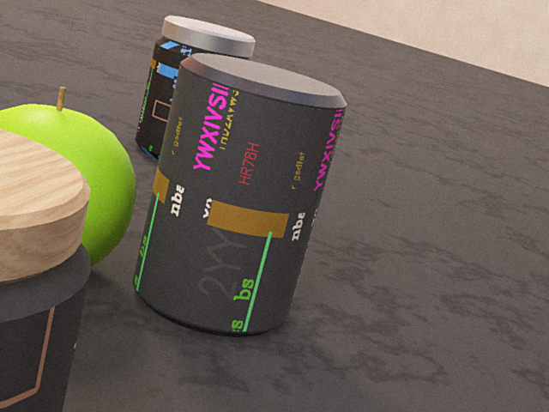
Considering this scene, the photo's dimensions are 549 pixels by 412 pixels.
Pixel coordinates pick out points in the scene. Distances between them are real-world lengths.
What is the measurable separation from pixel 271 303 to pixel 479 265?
0.243m

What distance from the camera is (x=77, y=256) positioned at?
0.190 meters

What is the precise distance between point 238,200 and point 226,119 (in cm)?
3.3

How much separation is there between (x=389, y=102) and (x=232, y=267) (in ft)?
3.221

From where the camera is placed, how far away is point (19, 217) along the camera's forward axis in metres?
0.159

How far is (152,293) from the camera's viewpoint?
1.163 feet

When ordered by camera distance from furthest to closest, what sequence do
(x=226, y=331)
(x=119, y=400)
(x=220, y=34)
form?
1. (x=220, y=34)
2. (x=226, y=331)
3. (x=119, y=400)

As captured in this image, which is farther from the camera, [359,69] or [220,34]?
[359,69]

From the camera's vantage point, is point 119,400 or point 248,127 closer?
point 119,400

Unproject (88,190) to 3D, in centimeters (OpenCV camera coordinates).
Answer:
(-4.3, -0.4, 19.0)

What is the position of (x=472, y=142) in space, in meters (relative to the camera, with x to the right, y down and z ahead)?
(0.263, -0.084, 1.092)

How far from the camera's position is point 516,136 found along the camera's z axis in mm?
1284

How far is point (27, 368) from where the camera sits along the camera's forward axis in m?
0.169

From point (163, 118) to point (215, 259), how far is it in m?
0.271

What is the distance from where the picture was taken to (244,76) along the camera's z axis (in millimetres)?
328

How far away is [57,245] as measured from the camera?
0.171 m

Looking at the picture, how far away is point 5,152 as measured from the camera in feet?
0.641
